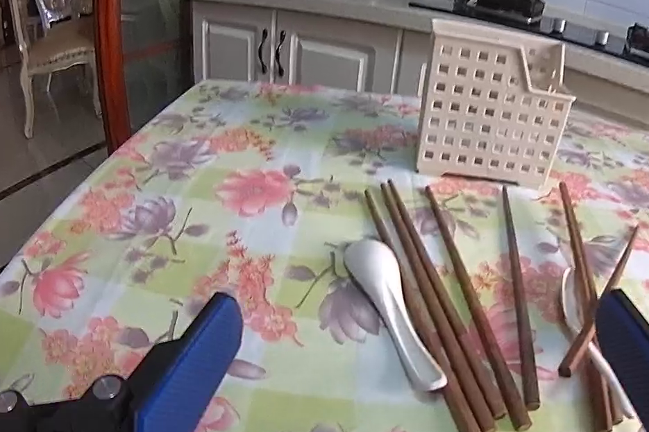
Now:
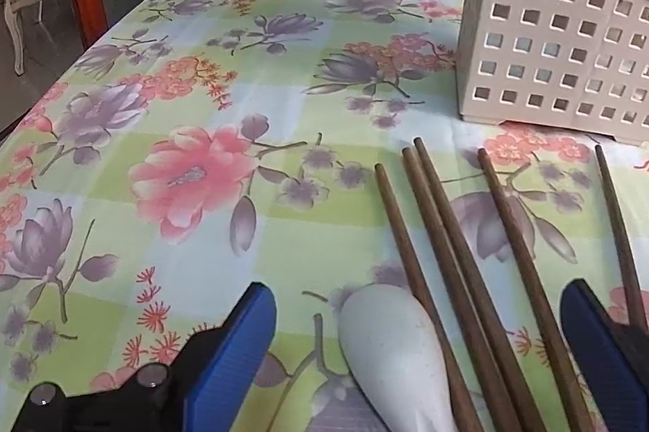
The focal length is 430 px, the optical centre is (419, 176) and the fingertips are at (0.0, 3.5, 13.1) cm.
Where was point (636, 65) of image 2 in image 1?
[524, 133]
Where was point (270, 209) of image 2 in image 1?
[304, 208]
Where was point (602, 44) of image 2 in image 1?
[499, 122]
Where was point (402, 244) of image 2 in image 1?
[378, 226]
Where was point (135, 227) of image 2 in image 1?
[221, 212]
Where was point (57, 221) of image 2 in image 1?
[163, 208]
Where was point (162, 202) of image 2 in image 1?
[238, 202]
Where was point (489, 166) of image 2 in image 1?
[431, 194]
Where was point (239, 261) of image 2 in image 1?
[288, 230]
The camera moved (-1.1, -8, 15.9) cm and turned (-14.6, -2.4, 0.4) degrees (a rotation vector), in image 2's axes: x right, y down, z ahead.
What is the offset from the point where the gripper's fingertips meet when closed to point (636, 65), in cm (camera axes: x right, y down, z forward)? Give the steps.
Same point in image 1: (524, 133)
Lens distortion: too large to triangulate
Estimated depth ≈ 22.9 cm
Right of the camera ≈ 13.1 cm
Down from the camera ≈ -6.7 cm
From the fingertips = (right, down, depth) - fingertips = (13.1, -6.7, 22.9) - (0.0, 3.5, 13.1) = (13.1, -10.2, 9.8) cm
Is that point where the fingertips would close? no
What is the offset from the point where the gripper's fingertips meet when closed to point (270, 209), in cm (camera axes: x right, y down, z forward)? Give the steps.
Same point in image 1: (304, 208)
Lens distortion: small
With the camera's turn undone = (304, 208) rotated by (14.6, 2.4, -0.4) degrees = (322, 98)
Parallax in y = 98 - 209 = -111 px
Pixels from centre = 98 - 176 = -78 px
Depth = (focal length × move down - pixels from centre × move ahead) / parallax = (430 × (-8) - (-78) × 15.9) / (-111) = (-3440 - (-1240.2)) / (-111) = -2199.8 / (-111) = 19.8 cm
Right of the camera ≈ -7.2 cm
Down from the camera ≈ 1.6 cm
From the fingertips = (right, down, depth) - fingertips = (-7.2, 1.6, 19.8) - (0.0, 3.5, 13.1) = (-7.2, -1.9, 6.7) cm
Is that point where the fingertips would close? no
